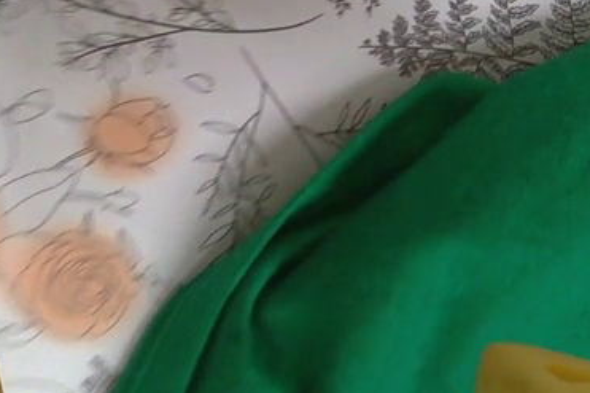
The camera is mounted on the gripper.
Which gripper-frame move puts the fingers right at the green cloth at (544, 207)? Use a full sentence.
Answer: To land the fingertips on the green cloth at (544, 207), translate the gripper 6.9 centimetres right, 0.0 centimetres up and 4.8 centimetres forward.
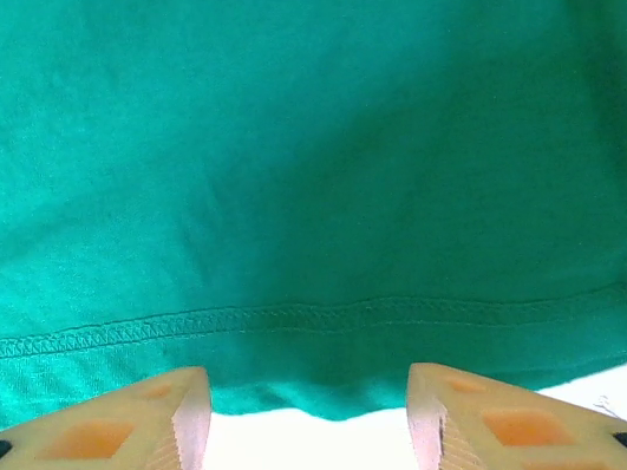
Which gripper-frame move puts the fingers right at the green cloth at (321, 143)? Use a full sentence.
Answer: To land the fingertips on the green cloth at (321, 143), translate the gripper 0.4 centimetres right, 3.8 centimetres up and 4.4 centimetres forward.
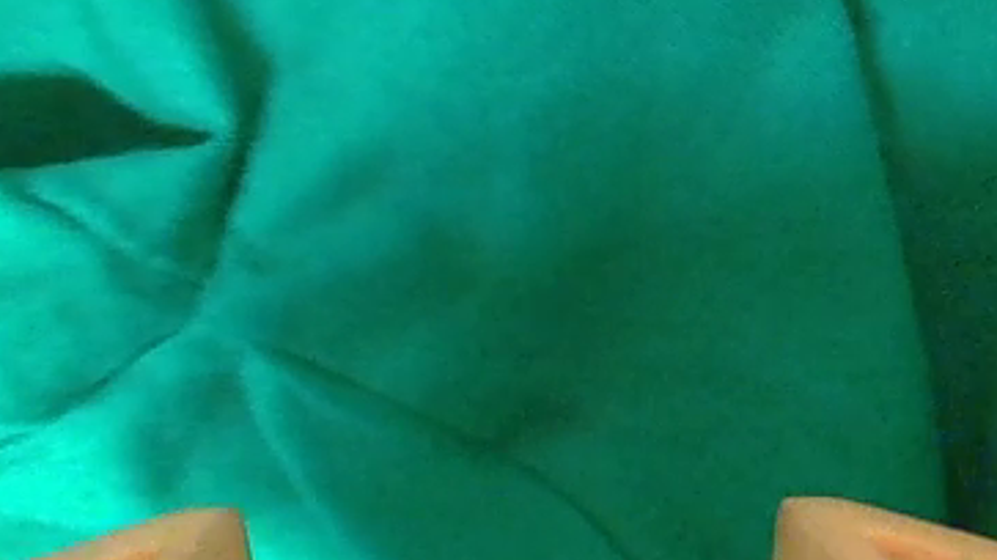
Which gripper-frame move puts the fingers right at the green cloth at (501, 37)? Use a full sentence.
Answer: To land the fingertips on the green cloth at (501, 37), translate the gripper 0.1 centimetres left, 3.5 centimetres up and 3.6 centimetres forward.
